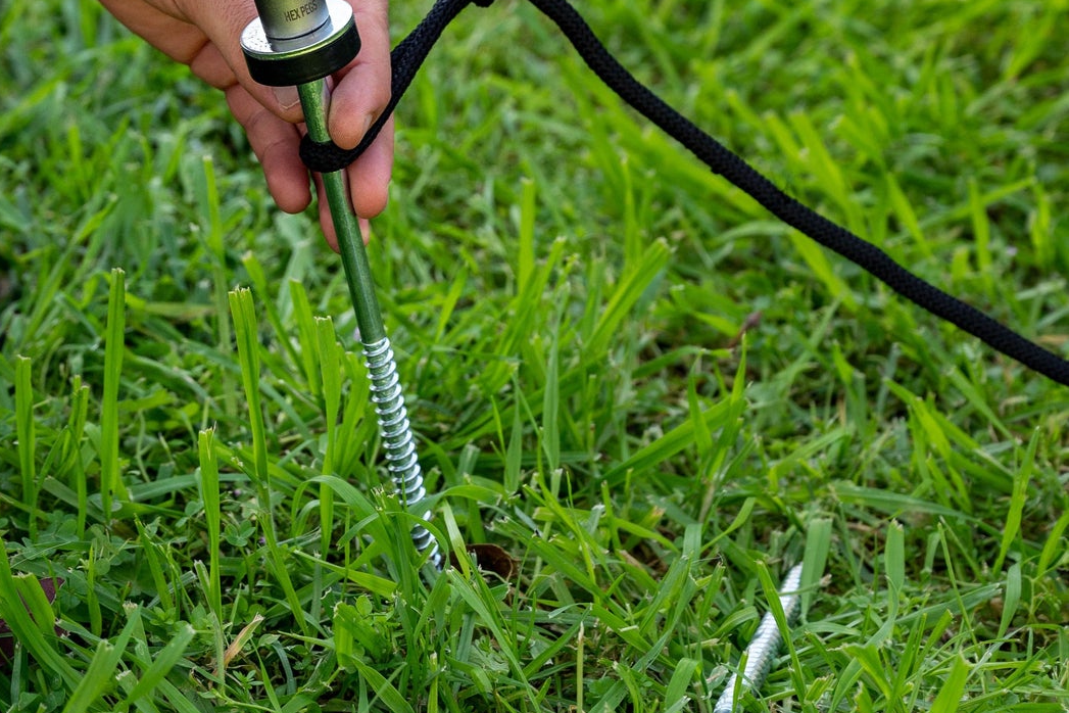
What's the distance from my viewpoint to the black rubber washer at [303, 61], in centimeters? Roughly 77.8cm.
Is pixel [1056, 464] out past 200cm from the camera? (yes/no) No.
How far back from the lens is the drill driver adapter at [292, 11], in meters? I'd say 0.775m.
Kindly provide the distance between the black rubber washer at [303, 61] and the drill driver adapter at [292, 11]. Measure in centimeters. Around 1.7cm.
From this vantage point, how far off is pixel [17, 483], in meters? I'd say 0.927m.
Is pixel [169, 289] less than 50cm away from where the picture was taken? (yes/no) No.
